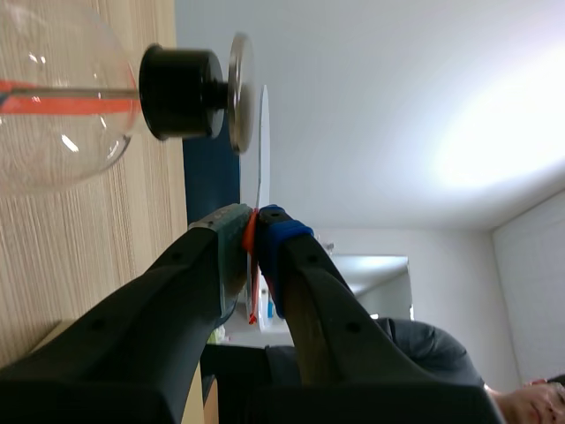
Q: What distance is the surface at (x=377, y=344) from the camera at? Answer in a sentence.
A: From the viewpoint of this photo, the surface at (x=377, y=344) is 0.06 m away.
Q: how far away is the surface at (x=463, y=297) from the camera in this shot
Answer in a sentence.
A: In this image, the depth of the surface at (x=463, y=297) is roughly 2.51 m.
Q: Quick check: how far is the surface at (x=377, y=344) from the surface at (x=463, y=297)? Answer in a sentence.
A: Measured in 3D, the distance from the surface at (x=377, y=344) to the surface at (x=463, y=297) is 2.82 m.
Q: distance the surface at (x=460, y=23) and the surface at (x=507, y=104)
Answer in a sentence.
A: In the real scene, the surface at (x=460, y=23) and the surface at (x=507, y=104) are separated by 0.50 m, point to point.
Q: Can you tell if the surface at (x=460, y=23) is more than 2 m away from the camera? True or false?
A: False
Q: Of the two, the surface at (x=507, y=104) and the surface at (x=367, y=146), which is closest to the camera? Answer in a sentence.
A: Between the surface at (x=367, y=146) and the surface at (x=507, y=104), the nearer to the camera turns out to be the surface at (x=507, y=104).
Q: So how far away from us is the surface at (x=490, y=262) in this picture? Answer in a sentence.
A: Looking through the camera, the surface at (x=490, y=262) is about 2.58 m away.
